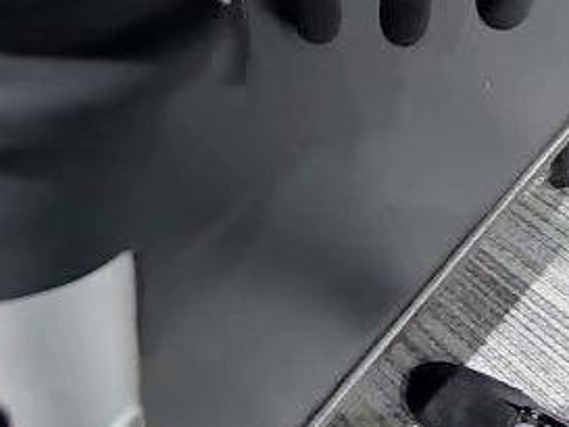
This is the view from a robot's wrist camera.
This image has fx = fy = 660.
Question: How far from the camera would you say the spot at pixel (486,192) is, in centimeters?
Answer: 39.0

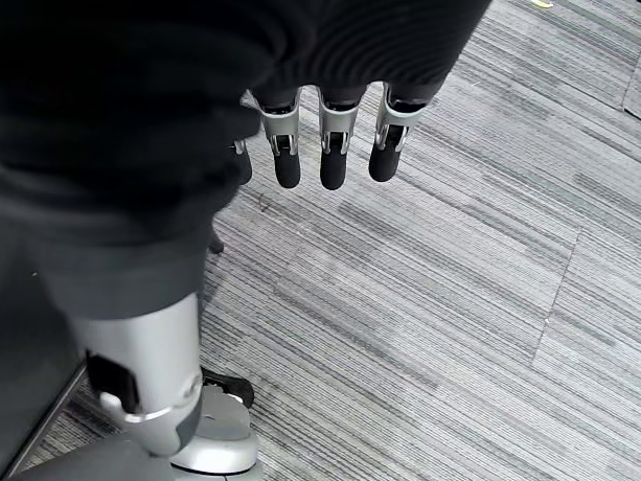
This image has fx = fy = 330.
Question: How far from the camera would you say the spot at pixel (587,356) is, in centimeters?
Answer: 59.0

